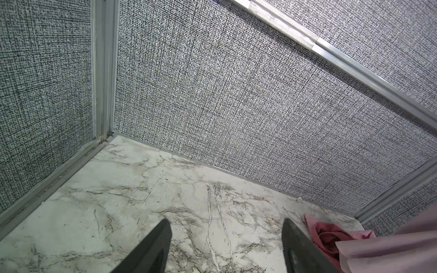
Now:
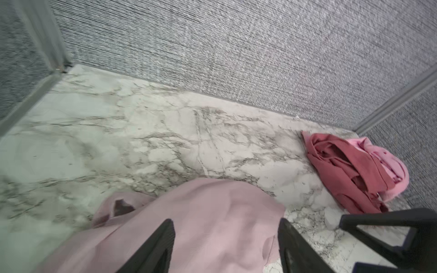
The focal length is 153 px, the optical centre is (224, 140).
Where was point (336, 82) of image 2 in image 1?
[333, 172]
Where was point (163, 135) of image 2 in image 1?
[178, 210]
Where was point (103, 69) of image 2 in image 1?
[137, 140]
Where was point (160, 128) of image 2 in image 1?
[176, 202]
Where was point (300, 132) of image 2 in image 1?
[304, 216]
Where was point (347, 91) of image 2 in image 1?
[344, 180]
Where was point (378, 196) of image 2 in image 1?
out of view
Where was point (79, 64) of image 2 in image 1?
[119, 135]
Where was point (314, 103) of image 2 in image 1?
[315, 186]
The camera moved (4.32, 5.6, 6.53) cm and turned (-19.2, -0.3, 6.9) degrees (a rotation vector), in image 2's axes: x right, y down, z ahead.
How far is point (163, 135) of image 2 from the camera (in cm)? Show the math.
Same point in image 1: (178, 210)
Lens distortion: small, but non-square pixels can throw off triangulation
Depth ~ 37.6 cm
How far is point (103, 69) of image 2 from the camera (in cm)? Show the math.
Same point in image 1: (137, 140)
Lens distortion: small
Corrected for the turn = (137, 140) rotated by (19.2, 0.3, -6.9) degrees = (132, 98)
Shift in x = 132 - 103 = 29 px
Pixels from centre = 132 - 224 = -92 px
Depth = (focal length * move right - pixels from centre * move ahead) / shift = (153 * 4.32 - (-92) * 6.53) / 29 = (660.96 - (-600.76)) / 29 = 1261.72 / 29 = 43.5 cm
